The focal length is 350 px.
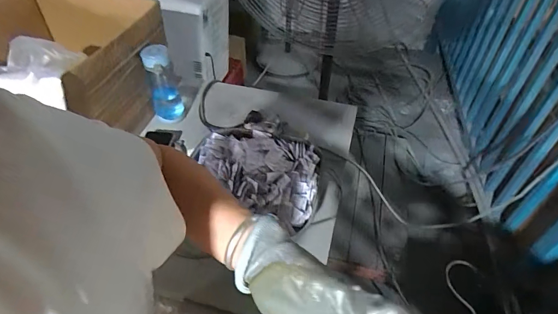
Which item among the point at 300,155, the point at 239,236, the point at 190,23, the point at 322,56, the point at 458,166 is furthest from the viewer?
the point at 322,56

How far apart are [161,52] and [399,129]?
1621 mm

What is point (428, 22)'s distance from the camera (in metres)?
2.356

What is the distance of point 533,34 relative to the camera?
1.554 metres

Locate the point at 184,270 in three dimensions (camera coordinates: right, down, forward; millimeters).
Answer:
(-191, 228, 695)

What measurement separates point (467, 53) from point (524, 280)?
5.180 ft

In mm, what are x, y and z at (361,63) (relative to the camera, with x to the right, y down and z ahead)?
(616, -702, 2587)

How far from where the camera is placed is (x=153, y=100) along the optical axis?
1.031 metres

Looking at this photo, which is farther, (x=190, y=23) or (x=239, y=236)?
(x=190, y=23)

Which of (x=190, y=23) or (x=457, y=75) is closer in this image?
(x=190, y=23)

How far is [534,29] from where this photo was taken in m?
1.551

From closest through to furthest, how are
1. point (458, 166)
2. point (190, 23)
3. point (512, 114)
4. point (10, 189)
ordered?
point (10, 189) → point (190, 23) → point (512, 114) → point (458, 166)

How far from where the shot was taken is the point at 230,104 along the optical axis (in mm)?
1126

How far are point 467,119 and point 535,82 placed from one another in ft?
2.320

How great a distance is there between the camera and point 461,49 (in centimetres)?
224.6

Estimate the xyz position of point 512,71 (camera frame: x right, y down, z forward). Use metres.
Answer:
(1.178, -0.431, 1.743)

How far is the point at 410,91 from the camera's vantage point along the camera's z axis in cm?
230.5

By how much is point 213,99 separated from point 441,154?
4.357ft

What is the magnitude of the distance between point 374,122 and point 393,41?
765mm

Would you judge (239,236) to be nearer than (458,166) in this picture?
Yes

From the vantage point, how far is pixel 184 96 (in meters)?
1.135

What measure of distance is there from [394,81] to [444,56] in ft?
1.188

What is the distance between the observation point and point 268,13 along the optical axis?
8.307 ft
